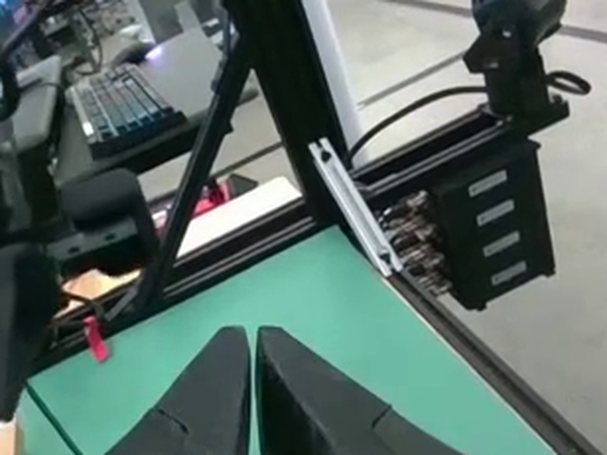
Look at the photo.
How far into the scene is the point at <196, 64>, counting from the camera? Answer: 1.21 metres
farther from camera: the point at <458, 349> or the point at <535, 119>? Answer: the point at <535, 119>
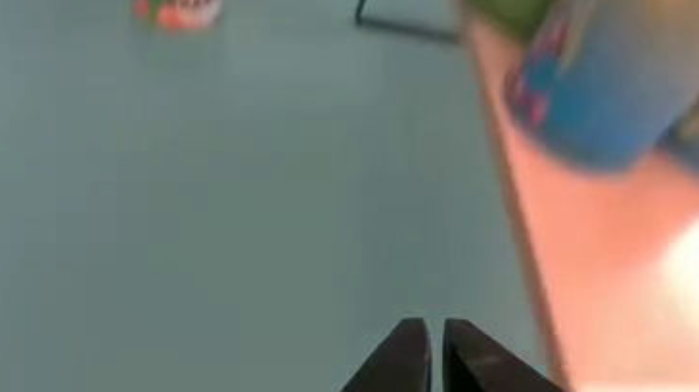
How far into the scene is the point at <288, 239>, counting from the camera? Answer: 0.36 metres
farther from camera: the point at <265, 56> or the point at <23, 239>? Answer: the point at <265, 56>
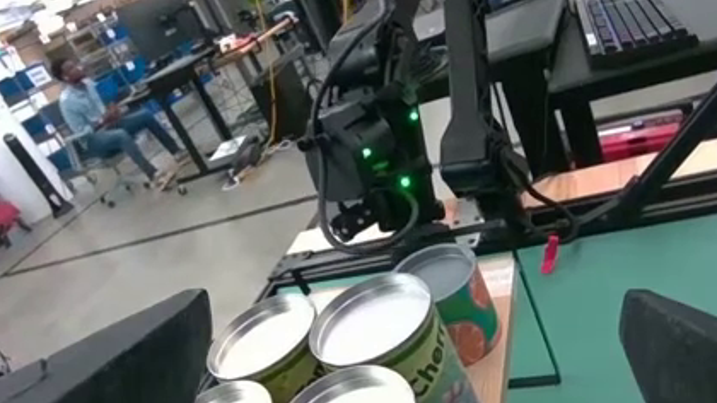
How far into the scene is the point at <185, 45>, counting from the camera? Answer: 4.64 metres
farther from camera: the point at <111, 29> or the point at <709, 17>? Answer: the point at <111, 29>
